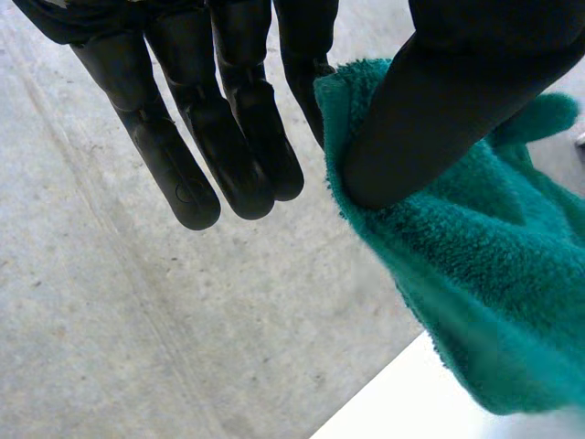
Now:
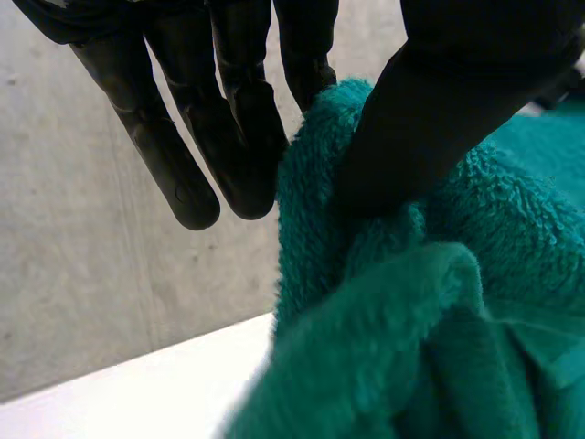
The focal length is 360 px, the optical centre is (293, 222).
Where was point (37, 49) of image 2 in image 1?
[51, 245]
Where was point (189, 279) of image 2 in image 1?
[256, 402]
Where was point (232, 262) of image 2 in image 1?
[291, 366]
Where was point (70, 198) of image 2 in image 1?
[119, 370]
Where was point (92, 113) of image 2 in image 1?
[114, 280]
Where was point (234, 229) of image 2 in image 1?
[281, 332]
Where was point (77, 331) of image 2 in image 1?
out of view
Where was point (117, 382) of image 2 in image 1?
out of view
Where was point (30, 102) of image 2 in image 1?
[58, 295]
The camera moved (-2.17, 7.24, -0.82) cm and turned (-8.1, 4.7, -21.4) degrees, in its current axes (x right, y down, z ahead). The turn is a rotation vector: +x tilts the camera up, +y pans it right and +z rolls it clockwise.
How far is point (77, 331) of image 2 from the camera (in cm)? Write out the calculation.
Same point in image 1: out of view, so can't triangulate
Depth by eye ≈ 60.2 cm
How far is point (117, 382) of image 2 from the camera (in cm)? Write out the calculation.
Same point in image 1: out of view, so can't triangulate
Depth by eye ≈ 55.5 cm
